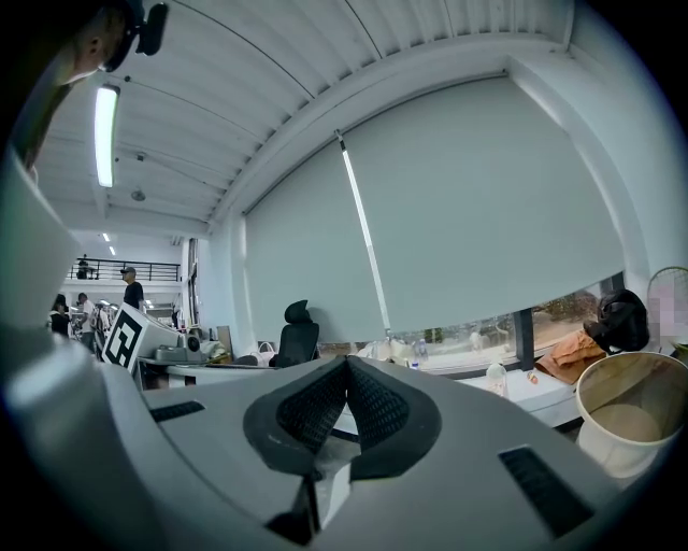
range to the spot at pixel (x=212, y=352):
1460 millimetres
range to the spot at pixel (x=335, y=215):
1239 millimetres
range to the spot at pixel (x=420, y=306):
909 millimetres
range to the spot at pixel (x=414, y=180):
935 millimetres
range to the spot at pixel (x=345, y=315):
1167 millimetres
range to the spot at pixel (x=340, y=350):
1545 millimetres
